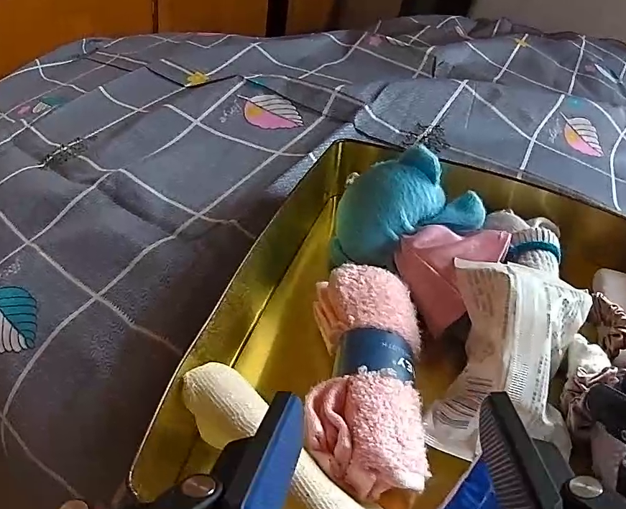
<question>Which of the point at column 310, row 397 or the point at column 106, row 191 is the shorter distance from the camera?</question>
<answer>the point at column 310, row 397</answer>
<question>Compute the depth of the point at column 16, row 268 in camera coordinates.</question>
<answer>approx. 11.1 inches</answer>
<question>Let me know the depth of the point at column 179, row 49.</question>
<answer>approx. 23.8 inches</answer>
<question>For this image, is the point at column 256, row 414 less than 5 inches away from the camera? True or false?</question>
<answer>false</answer>
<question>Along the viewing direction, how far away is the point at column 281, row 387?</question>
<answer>approx. 9.0 inches</answer>
